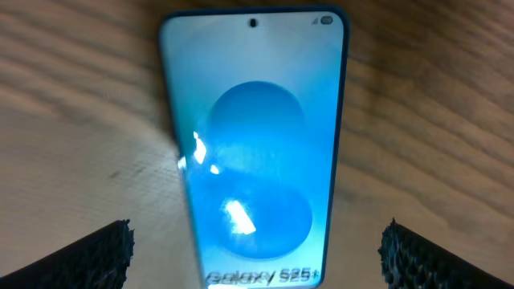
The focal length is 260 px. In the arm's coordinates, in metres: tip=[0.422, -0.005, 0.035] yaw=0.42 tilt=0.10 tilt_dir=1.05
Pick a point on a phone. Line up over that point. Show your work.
Phone: at (254, 60)
Going straight down, the gripper lands at: (251, 183)
Error right in the picture ~ 0.001 m
Error up in the picture ~ 0.058 m
Picture right, in the arm's axes = (cos(yaw), sin(yaw)) = (cos(0.42), sin(0.42)) = (0.913, 0.408)
Picture up, in the arm's axes = (-sin(yaw), cos(yaw)) = (-0.408, 0.913)
Move = error right * picture right + error up * picture up = 0.001 * (0.913, 0.408) + 0.058 * (-0.408, 0.913) = (-0.023, 0.053) m
Goal = tip + move = (0.422, -0.005) + (-0.023, 0.053) = (0.399, 0.048) m
Distance to move = sqrt((-0.023)**2 + 0.053**2) = 0.058 m
Lined up already (within 0.02 m)? 0.058 >= 0.02, so no
